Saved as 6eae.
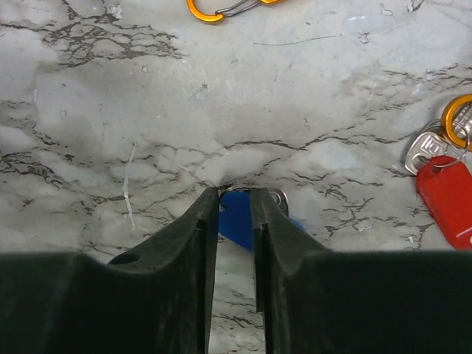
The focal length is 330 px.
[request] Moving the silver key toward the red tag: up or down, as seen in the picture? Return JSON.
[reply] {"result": "down"}
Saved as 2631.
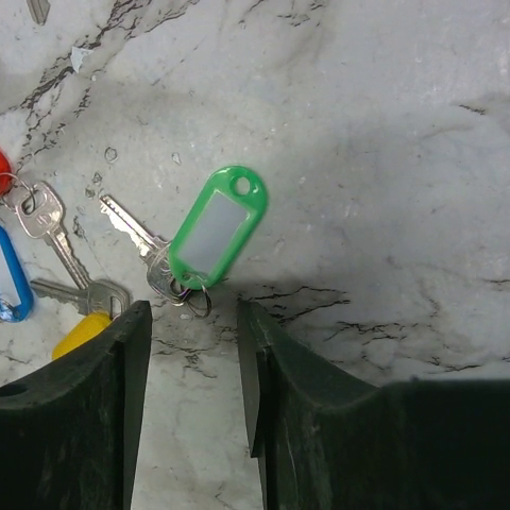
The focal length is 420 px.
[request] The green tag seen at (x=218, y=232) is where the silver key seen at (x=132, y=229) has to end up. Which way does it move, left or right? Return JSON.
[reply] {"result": "right"}
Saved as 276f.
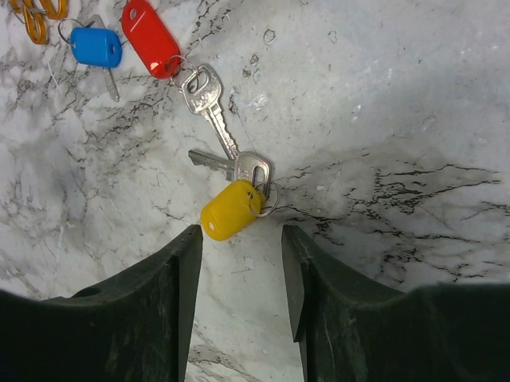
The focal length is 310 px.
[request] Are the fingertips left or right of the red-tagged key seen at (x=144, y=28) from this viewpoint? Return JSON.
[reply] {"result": "right"}
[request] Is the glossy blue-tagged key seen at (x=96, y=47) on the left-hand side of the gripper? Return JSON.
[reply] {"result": true}
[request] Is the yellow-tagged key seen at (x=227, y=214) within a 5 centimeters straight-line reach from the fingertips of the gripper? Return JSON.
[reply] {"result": true}
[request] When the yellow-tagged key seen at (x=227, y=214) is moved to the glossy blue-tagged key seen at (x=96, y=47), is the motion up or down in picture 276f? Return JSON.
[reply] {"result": "up"}
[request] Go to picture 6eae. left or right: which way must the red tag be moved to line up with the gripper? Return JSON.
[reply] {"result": "left"}
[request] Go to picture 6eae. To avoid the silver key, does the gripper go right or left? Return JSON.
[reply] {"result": "left"}
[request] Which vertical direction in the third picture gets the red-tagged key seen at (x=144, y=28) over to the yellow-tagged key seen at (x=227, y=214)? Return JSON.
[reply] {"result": "down"}
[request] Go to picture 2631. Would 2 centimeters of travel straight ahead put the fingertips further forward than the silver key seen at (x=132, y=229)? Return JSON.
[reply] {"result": false}
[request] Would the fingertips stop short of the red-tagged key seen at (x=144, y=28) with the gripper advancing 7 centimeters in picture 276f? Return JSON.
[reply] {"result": true}
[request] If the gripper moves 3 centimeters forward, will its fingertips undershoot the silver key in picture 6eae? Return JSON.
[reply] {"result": false}
